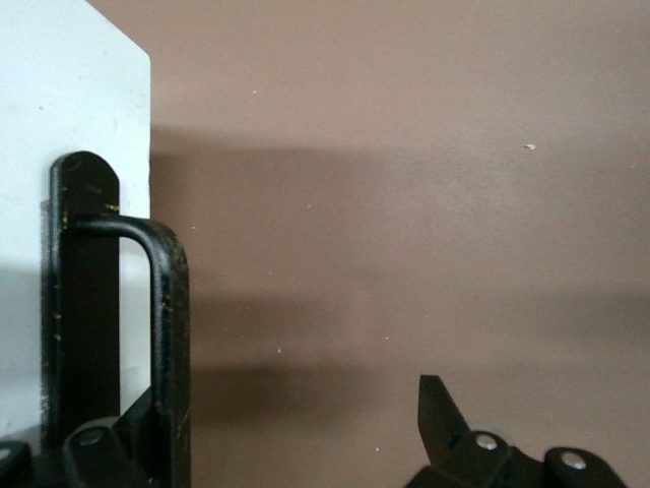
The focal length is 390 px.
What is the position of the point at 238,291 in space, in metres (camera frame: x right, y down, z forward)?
(-0.064, 0.031, 0.281)

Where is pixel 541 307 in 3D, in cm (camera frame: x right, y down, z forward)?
(14.7, 4.1, 26.9)

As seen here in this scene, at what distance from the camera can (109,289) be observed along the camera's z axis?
137 mm

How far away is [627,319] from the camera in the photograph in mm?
266

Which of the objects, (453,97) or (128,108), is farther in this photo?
(453,97)

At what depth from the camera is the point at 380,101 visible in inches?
10.84

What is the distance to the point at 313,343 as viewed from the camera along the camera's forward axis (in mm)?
278

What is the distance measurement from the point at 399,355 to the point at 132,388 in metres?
0.180

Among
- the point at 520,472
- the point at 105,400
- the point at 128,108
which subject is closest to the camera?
the point at 520,472

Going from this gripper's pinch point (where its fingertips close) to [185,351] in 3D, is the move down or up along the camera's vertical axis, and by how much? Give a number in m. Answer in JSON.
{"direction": "up", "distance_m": 0.030}

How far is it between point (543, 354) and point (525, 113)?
0.166 m

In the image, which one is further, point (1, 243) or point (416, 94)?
point (416, 94)

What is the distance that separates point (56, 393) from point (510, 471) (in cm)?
13.0

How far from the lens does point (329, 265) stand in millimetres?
277

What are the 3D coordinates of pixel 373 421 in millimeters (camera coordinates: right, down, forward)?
(32, 121, 275)

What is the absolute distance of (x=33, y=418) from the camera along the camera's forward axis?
0.115 m

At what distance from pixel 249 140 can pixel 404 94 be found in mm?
114

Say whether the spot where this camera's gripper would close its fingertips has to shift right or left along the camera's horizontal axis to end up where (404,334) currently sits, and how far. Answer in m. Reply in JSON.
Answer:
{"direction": "right", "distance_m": 0.064}

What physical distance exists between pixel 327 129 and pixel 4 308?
0.215 metres

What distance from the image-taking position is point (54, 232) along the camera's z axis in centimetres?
12.1

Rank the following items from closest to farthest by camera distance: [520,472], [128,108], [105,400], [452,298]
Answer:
[520,472]
[105,400]
[128,108]
[452,298]

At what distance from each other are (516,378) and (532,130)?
0.561 ft

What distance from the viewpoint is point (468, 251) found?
271 mm

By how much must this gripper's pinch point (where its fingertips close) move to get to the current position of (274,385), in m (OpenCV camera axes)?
(-0.028, 0.035, 0.115)

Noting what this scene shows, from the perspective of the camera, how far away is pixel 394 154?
0.275m

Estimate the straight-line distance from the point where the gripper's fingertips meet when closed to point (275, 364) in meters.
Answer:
0.120

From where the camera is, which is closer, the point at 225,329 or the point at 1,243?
the point at 1,243
